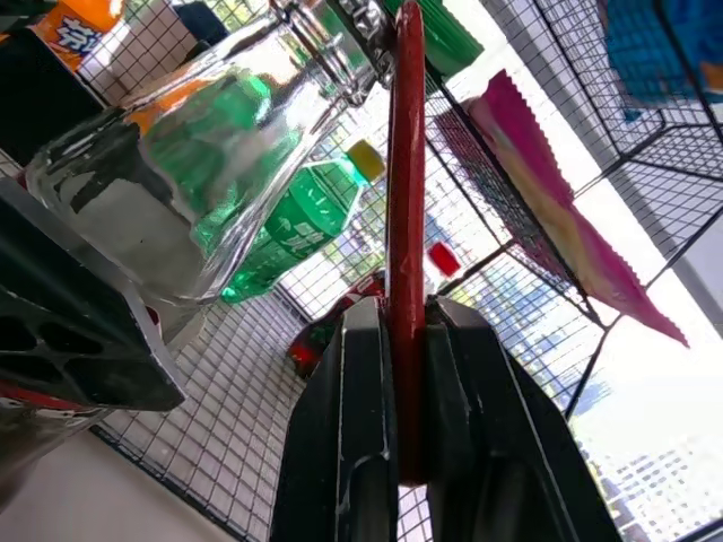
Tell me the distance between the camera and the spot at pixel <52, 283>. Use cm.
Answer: 7 cm
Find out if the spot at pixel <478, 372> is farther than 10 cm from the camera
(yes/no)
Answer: no
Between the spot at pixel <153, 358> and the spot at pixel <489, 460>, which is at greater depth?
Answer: the spot at pixel <153, 358>
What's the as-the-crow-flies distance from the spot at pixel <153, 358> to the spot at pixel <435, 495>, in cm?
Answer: 6 cm
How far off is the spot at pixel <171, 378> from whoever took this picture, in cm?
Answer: 9 cm
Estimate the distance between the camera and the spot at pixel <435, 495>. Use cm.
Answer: 6 cm
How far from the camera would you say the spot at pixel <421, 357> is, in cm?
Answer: 8 cm
